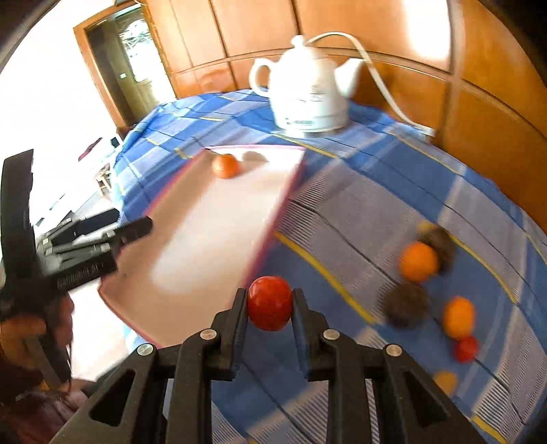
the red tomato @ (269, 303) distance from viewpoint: 10cm.
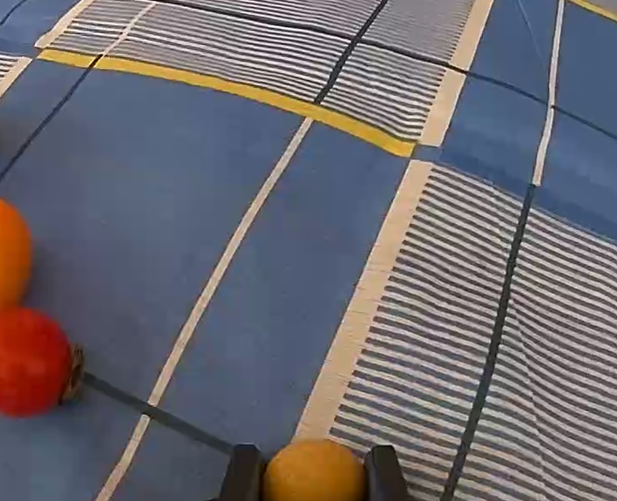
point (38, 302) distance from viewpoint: 14cm.
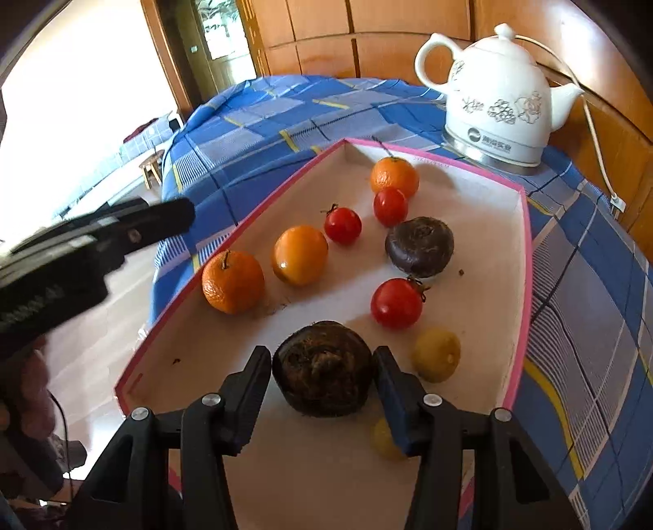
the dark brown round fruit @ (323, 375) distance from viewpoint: 10cm.
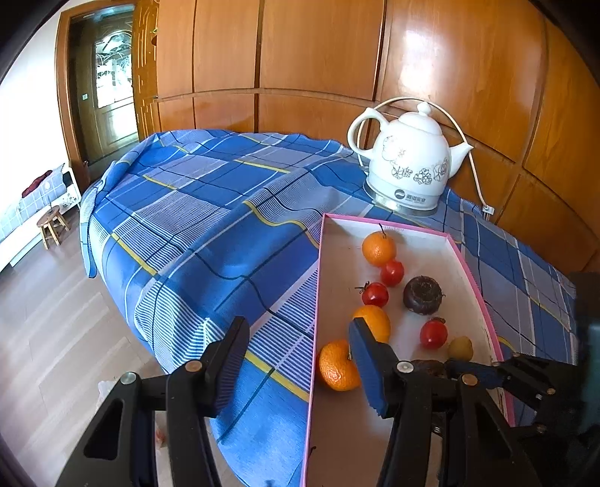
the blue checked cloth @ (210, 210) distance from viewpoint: 33cm.
